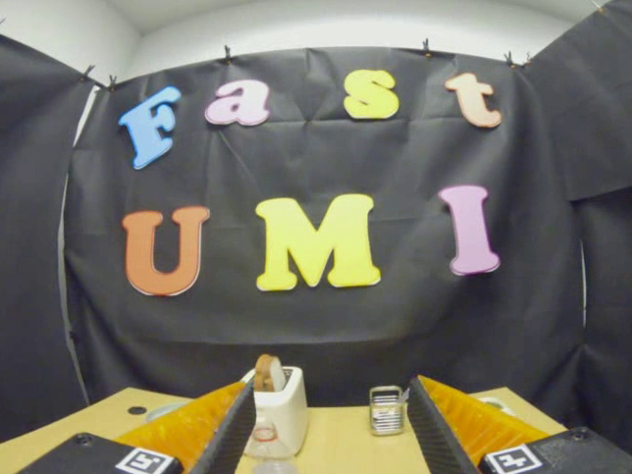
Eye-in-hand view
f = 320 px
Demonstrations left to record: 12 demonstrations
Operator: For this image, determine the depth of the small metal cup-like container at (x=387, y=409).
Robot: 56.5 centimeters
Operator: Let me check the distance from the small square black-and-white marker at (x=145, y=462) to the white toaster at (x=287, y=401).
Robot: 49.4 centimeters
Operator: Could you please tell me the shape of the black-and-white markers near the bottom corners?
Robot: The markers are roughly square.
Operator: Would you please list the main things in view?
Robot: Large letters, dark curtain, table, white toaster-like appliance, small metallic container, gripper fingers
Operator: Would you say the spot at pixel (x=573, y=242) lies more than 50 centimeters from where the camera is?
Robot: yes
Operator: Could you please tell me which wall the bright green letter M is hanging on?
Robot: The letter M is actually yellow, and it hangs on a dark curtain.
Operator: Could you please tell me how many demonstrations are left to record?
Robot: 12 demonstrations
